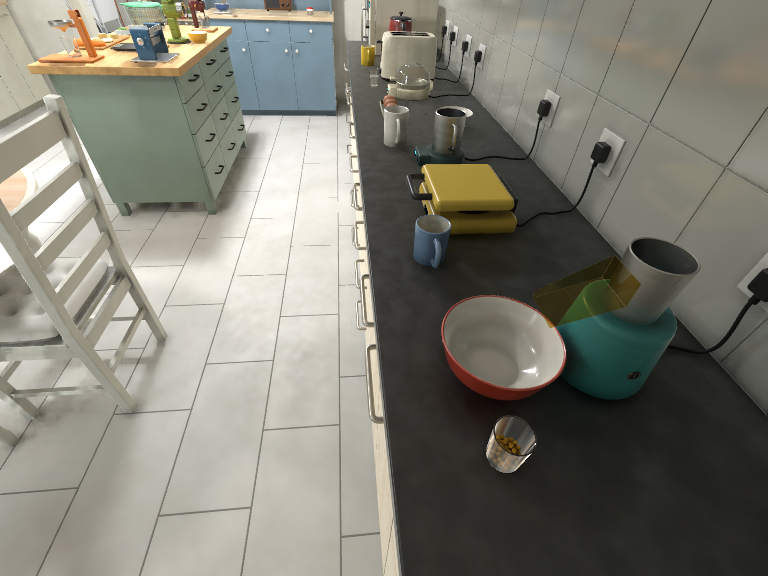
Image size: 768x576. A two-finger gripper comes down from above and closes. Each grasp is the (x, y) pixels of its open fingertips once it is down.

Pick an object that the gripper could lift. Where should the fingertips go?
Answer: [[482, 428], [535, 465]]

